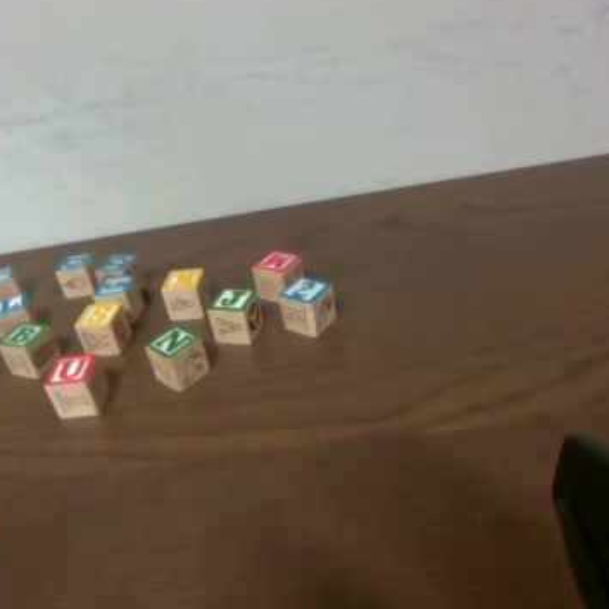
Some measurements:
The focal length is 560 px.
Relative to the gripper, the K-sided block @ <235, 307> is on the left.
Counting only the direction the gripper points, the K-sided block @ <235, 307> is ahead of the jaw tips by 29.1 cm.
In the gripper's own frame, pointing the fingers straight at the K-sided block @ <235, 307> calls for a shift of 1.6 cm to the left and 10.4 cm down.
